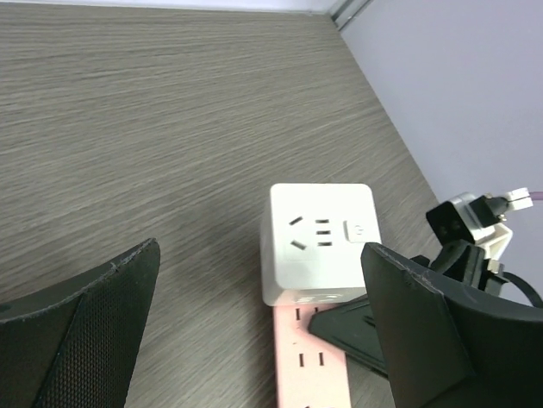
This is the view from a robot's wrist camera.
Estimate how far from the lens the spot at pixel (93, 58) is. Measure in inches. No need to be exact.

9 inches

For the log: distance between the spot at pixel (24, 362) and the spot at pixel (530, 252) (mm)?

547 millimetres

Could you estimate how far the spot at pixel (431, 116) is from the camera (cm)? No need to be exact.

47 centimetres

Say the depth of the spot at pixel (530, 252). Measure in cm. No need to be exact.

44 centimetres

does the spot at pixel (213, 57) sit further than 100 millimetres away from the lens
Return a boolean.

true

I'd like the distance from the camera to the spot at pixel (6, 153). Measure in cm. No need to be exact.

19 centimetres

